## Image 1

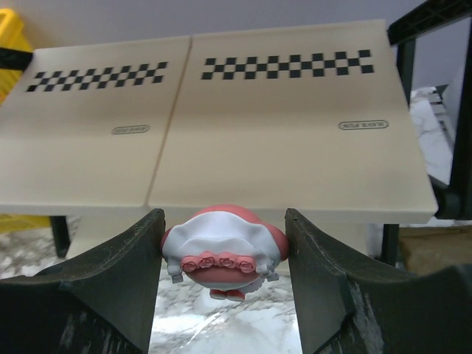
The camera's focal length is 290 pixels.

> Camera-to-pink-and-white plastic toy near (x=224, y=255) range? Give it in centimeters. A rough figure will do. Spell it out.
Twelve centimetres.
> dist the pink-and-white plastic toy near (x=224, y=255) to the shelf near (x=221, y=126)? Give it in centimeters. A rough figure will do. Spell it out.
Nineteen centimetres.
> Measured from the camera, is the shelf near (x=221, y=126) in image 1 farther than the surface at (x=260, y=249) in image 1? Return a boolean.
True
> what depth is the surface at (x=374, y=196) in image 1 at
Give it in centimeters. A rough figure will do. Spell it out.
Twenty-two centimetres.
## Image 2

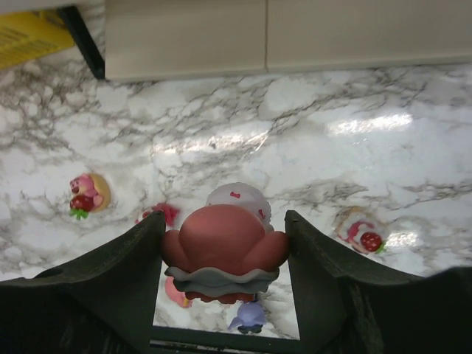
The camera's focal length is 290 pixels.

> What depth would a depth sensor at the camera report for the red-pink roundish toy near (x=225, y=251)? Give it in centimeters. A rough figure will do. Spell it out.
Eleven centimetres.
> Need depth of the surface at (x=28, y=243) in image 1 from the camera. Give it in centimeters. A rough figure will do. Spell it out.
Fifty-two centimetres.
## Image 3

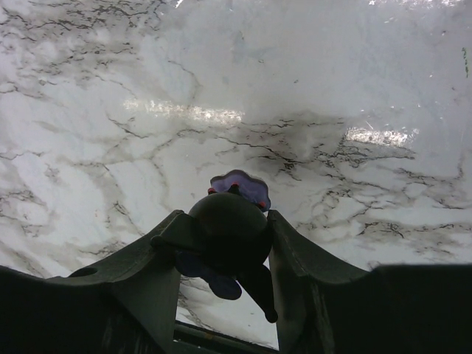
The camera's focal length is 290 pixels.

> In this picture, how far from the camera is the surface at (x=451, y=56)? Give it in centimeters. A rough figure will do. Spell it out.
Thirteen centimetres.
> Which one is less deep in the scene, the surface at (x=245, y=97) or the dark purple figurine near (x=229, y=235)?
The dark purple figurine near (x=229, y=235).
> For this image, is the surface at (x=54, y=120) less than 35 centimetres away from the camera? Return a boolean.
True
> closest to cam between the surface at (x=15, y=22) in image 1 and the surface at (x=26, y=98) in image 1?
The surface at (x=26, y=98) in image 1.
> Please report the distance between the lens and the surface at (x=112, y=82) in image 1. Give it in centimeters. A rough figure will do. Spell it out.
Thirty-five centimetres.
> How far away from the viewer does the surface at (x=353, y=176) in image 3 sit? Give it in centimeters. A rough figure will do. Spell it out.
Seventeen centimetres.
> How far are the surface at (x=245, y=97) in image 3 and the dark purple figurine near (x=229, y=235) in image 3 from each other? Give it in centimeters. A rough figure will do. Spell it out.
Eight centimetres.
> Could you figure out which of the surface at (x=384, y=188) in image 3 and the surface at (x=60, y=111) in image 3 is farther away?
The surface at (x=60, y=111) in image 3.
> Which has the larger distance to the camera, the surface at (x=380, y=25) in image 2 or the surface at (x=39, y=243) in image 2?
The surface at (x=39, y=243) in image 2.
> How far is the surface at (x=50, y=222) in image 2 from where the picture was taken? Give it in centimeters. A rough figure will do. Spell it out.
Forty-nine centimetres.
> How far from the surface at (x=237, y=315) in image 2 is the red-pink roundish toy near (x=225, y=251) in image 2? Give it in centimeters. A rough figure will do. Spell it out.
Thirty-five centimetres.
